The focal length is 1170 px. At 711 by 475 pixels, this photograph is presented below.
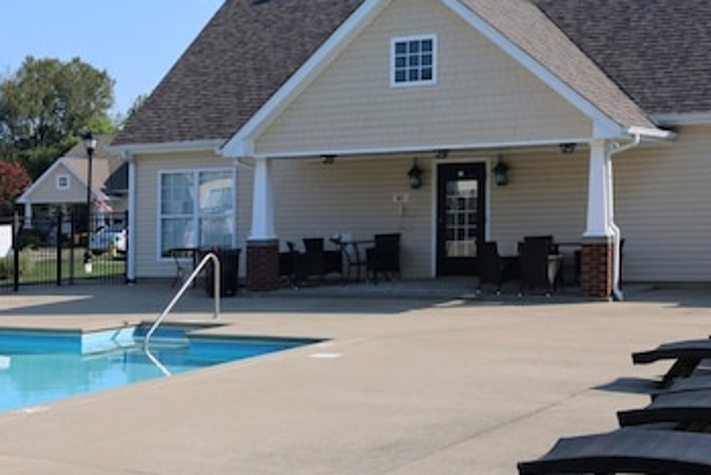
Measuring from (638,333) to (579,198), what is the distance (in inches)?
315

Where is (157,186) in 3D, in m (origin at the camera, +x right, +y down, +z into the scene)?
(-4.28, -1.10, 25.18)

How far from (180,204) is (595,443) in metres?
20.2

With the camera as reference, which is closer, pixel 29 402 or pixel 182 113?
pixel 29 402

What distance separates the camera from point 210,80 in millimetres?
25677

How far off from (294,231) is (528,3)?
21.7 feet

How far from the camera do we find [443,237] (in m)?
22.9

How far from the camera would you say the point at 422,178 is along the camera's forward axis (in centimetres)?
2298

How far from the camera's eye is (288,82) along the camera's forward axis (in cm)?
2091

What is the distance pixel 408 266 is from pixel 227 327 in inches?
325

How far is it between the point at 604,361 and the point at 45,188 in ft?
196

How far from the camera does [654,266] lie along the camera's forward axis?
20.8 meters

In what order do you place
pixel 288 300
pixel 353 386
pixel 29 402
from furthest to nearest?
1. pixel 288 300
2. pixel 29 402
3. pixel 353 386

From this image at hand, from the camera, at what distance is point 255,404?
914 cm

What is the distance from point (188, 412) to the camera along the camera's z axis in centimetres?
879

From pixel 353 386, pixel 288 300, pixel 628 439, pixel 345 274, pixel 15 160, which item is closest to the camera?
pixel 628 439

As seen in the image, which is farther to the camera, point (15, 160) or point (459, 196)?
point (15, 160)

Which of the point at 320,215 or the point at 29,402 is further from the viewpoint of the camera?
the point at 320,215

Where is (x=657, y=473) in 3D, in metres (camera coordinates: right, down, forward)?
(1.26, 0.99, 5.00)

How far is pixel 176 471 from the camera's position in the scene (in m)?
6.77

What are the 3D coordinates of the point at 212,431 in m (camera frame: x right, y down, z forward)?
(-0.98, 1.34, 8.05)

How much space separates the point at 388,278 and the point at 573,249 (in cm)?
371

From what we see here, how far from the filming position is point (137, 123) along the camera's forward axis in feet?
82.5
